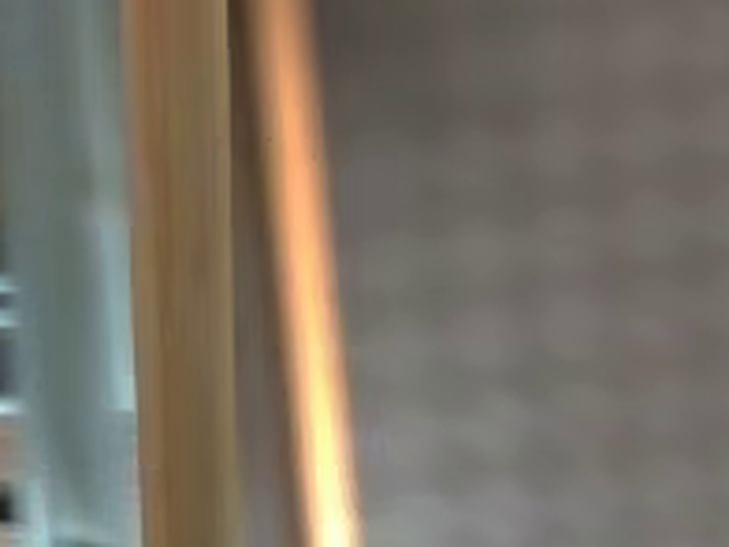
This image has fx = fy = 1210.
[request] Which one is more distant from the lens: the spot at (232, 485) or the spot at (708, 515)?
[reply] The spot at (708, 515).
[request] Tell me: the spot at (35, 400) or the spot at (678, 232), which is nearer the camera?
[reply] The spot at (35, 400).
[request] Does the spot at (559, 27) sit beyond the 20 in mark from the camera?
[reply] Nope.
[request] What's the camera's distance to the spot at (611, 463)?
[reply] 9.9 in.
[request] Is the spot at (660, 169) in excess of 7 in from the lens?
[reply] Yep.
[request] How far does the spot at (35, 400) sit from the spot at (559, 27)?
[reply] 4.8 in.
